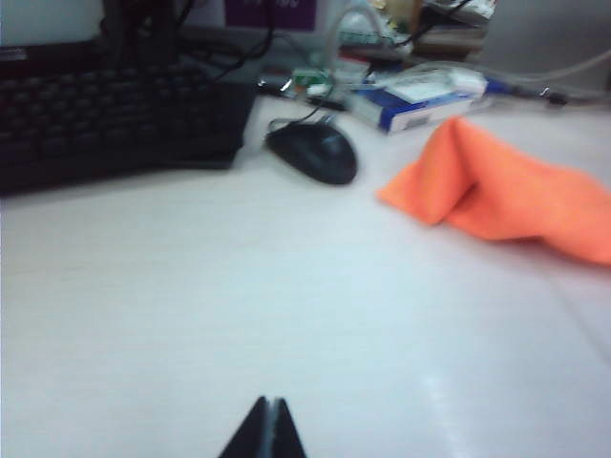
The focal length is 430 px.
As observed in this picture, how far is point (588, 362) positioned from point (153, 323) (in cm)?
26.1

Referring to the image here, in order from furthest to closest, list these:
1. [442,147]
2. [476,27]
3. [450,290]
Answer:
[476,27] → [442,147] → [450,290]

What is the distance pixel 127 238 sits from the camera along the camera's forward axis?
32.2 cm

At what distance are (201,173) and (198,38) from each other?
227 mm

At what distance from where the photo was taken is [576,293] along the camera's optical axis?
0.307 meters

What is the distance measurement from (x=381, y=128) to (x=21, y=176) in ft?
1.179

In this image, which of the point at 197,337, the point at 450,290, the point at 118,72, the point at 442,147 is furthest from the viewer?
the point at 118,72

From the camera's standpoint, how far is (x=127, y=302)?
27.2cm

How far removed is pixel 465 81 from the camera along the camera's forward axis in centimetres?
55.6

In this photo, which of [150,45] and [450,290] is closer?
[450,290]

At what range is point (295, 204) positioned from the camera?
14.65 inches

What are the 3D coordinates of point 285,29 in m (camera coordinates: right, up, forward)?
(-0.035, 0.251, 0.543)

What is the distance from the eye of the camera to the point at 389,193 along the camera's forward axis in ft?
1.279

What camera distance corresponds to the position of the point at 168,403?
22.2 centimetres

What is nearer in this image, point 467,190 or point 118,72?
point 467,190

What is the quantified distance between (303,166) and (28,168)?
221 millimetres

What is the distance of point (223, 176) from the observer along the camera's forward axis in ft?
1.314

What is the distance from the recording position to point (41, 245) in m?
0.310

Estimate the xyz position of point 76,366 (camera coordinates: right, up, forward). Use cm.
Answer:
(-12.7, -7.4, 23.4)

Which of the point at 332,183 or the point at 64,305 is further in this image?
the point at 332,183

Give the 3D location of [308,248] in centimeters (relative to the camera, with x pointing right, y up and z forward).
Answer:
(-0.4, -1.4, 32.7)

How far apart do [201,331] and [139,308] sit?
44 millimetres

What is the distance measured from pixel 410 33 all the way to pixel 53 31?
1.535 ft
